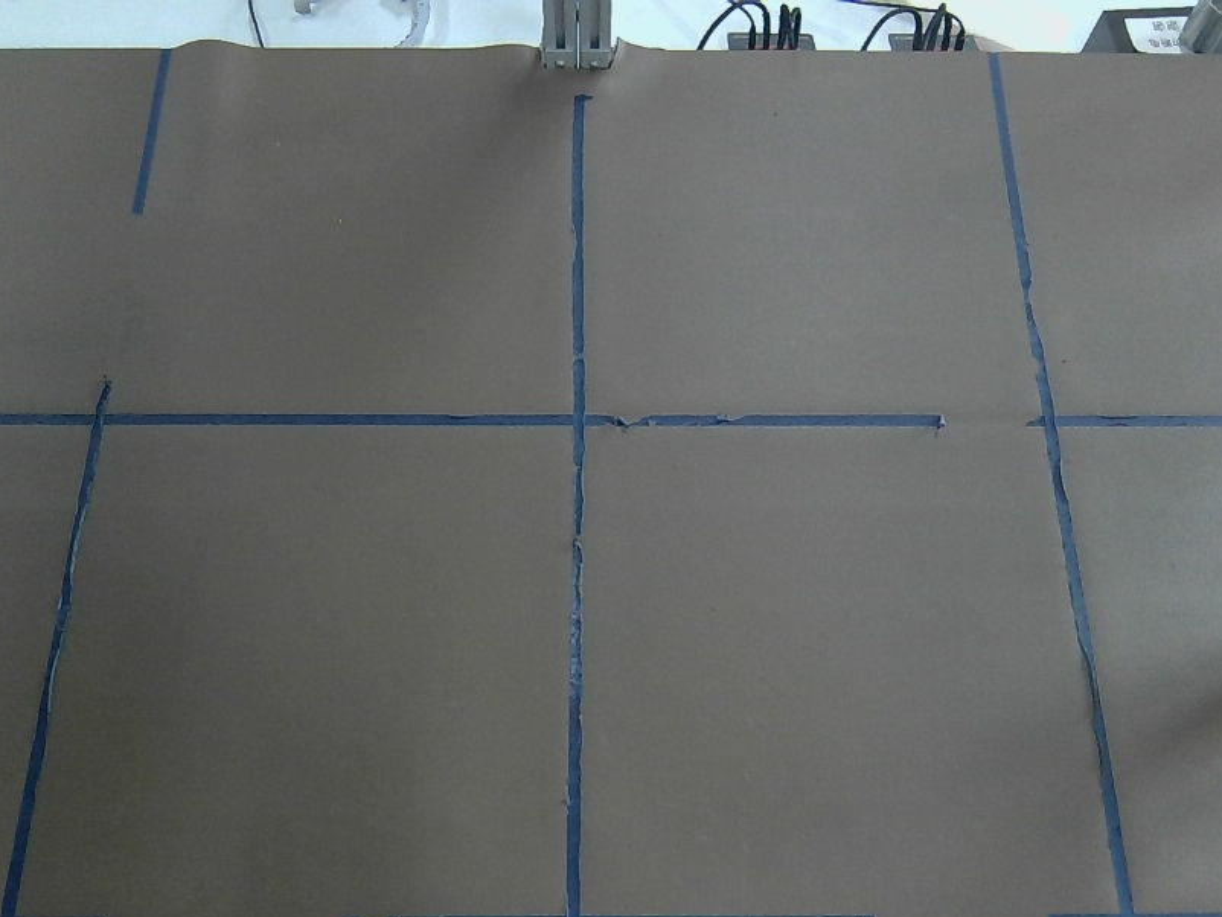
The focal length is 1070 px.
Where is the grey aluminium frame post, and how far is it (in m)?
(575, 34), 0.994 m
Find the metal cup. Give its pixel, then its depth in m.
(1215, 26), 1.076 m
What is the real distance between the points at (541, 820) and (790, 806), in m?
0.183
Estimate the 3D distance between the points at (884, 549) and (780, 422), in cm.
13.7
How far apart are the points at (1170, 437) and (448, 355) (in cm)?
61.4
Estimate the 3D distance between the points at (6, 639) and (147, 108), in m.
0.520
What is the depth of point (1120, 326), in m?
0.931
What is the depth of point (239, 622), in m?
0.831
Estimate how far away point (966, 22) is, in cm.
116.0
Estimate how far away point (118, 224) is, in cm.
96.4
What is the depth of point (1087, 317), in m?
0.935
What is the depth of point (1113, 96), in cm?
102.2
